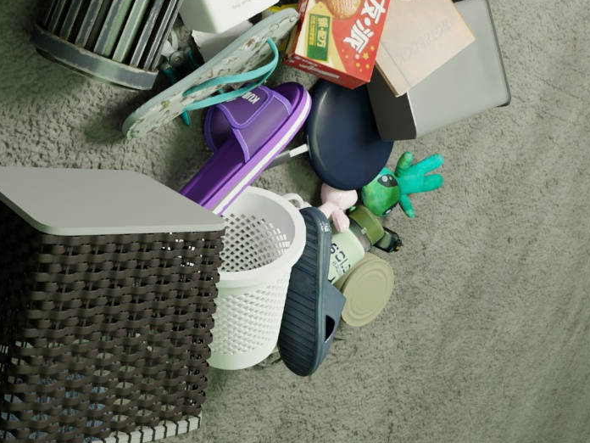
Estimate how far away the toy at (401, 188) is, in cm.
133.7
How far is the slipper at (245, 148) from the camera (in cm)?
103.4
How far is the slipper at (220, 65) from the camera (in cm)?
98.9
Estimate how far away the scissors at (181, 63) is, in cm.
102.0
